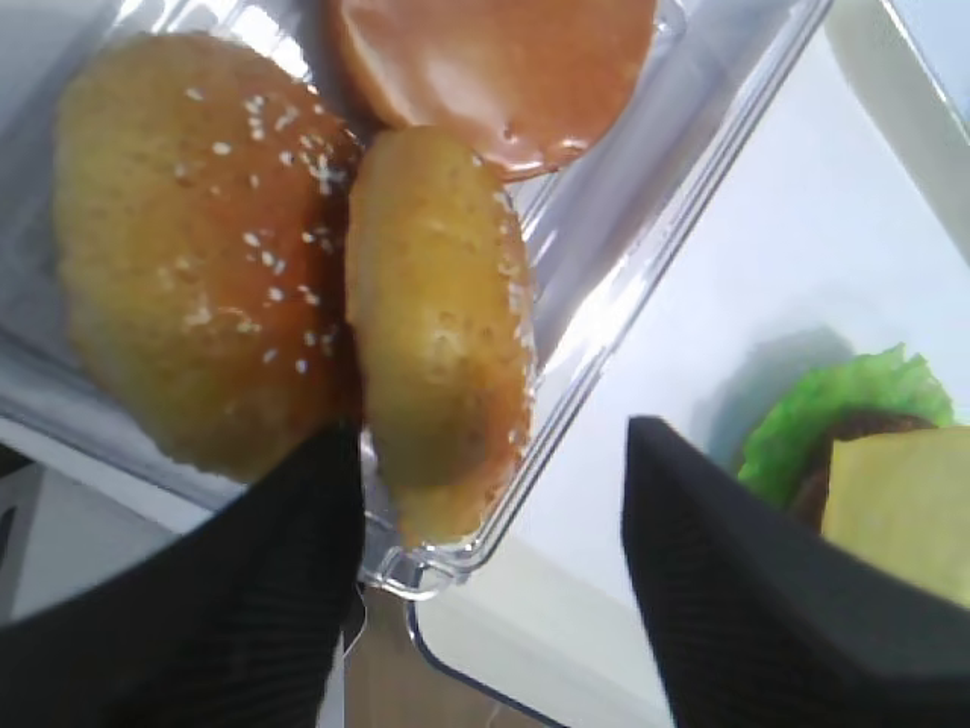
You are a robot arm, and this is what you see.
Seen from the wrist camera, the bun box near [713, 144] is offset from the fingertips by 0.072 meters to the right.
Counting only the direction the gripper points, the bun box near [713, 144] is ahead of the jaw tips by 0.139 meters.
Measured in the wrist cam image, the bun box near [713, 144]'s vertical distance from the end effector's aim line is 0.038 meters up.
